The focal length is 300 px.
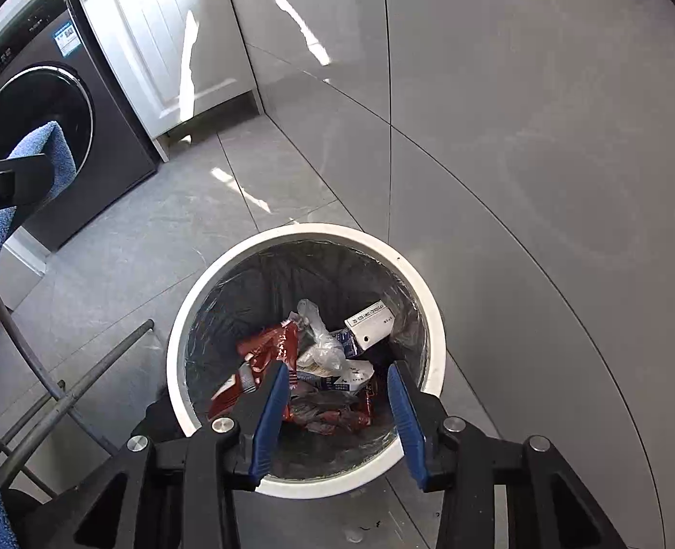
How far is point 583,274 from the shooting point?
0.16m

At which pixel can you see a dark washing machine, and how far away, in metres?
[115, 159], 0.716 metres

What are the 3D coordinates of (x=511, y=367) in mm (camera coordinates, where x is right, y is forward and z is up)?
(216, 308, -112)

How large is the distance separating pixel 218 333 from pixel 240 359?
0.173 ft

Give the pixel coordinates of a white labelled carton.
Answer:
[372,324]

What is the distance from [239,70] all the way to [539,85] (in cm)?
96.5

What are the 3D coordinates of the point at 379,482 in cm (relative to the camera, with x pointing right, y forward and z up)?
(6.7, 38.3, -32.8)

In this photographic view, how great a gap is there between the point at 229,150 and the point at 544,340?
94.6 cm

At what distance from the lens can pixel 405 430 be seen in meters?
0.08

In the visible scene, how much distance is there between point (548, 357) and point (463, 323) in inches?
6.27

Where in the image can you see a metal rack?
(66, 403)

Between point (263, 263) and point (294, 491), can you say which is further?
point (263, 263)

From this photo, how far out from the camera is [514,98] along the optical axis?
14.8 centimetres

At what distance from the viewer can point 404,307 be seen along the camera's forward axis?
0.28 meters

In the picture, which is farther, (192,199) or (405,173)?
(192,199)

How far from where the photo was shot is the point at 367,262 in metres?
0.29

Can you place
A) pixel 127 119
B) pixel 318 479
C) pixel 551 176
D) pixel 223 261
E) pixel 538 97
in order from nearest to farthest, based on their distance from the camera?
pixel 538 97
pixel 551 176
pixel 318 479
pixel 223 261
pixel 127 119

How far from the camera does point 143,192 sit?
0.82m

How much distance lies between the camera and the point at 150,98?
0.68 meters

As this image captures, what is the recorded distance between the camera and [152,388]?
49.5 cm
